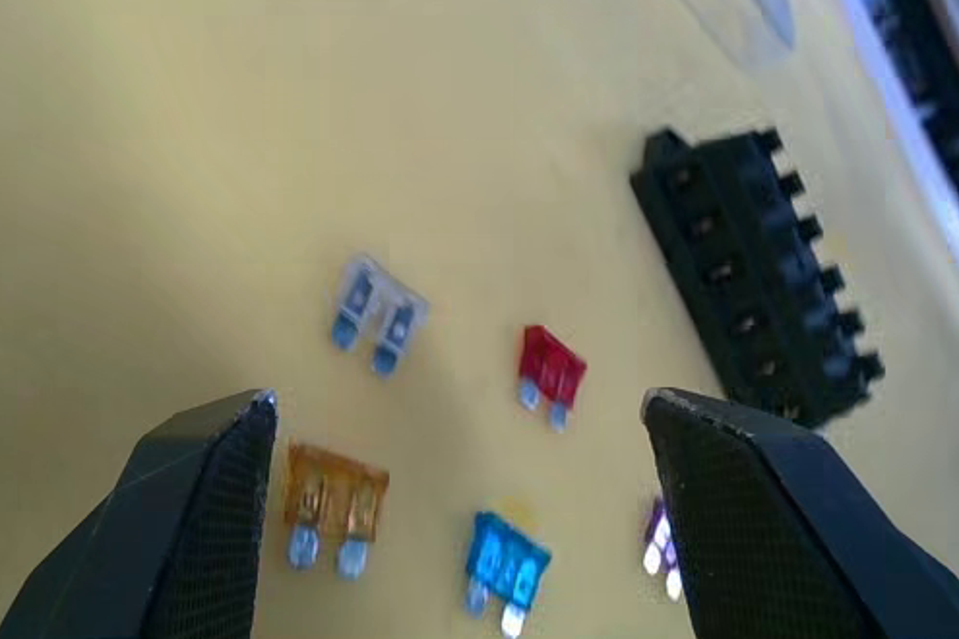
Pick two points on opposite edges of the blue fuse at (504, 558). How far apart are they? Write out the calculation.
Real span ≈ 1.8 cm
Edge pixels: (482, 614), (516, 528)
Span in pixels = √((516 - 482)² + (614 - 528)²) = 92 px
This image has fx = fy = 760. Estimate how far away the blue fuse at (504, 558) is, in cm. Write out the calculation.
Depth = focal length · real span / span in pixels = 760 · 1.8 / 92 = 14.9 cm
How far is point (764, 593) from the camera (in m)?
0.070
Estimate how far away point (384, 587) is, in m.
0.129
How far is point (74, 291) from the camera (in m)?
0.111
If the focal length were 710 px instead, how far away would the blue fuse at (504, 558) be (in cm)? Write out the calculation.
Depth = focal length · real span / span in pixels = 710 · 1.8 / 92 = 13.9 cm
